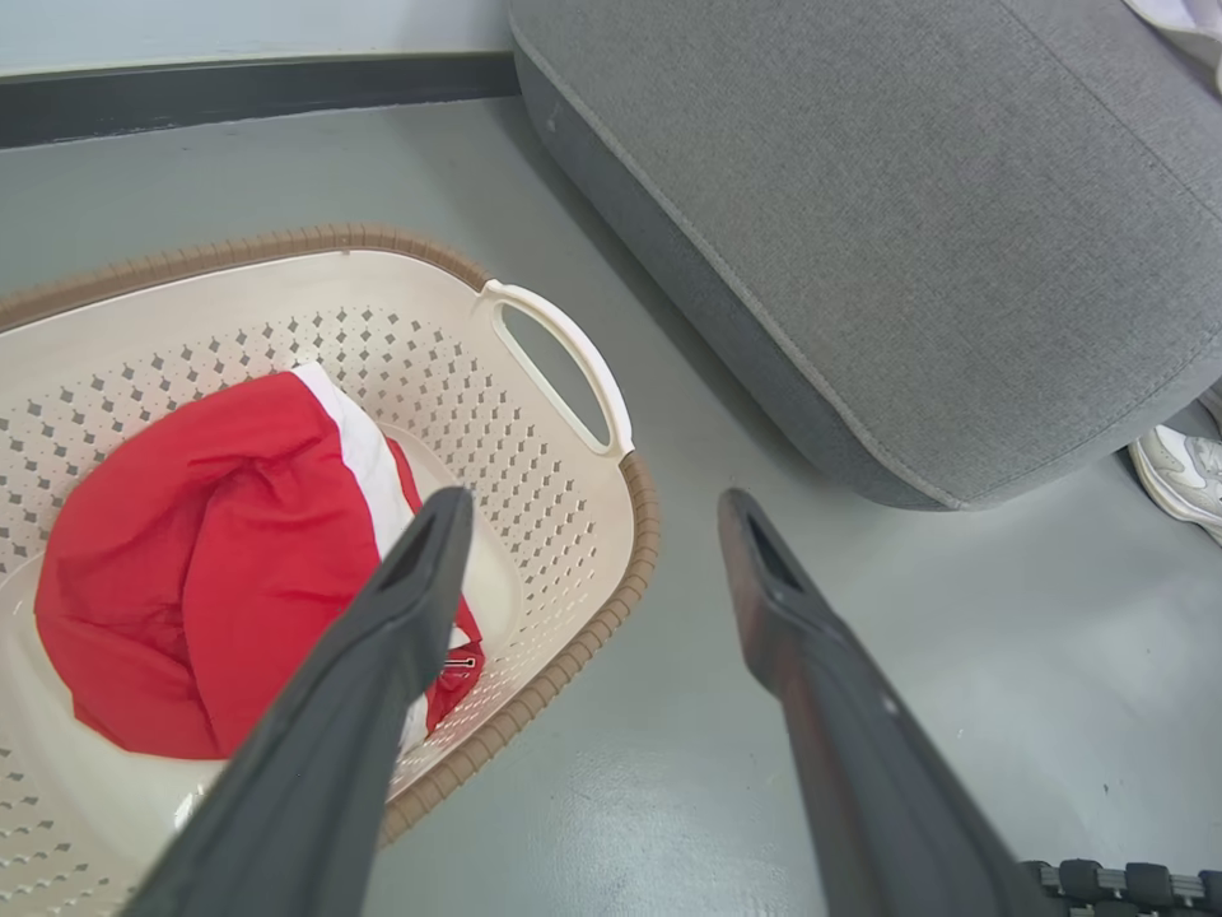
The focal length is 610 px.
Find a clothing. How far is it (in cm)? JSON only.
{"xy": [232, 524], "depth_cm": 30.3}
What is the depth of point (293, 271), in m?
0.280
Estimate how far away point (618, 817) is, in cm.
36.2
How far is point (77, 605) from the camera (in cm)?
26.3
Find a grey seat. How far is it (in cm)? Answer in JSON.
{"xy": [956, 212], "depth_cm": 32.8}
